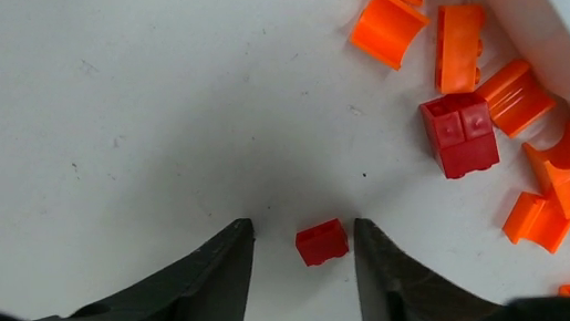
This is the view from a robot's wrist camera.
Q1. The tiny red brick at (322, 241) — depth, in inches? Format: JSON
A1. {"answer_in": 5.7}

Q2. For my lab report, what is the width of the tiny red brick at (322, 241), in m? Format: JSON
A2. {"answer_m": 0.012}

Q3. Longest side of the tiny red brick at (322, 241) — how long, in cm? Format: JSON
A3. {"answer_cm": 1.7}

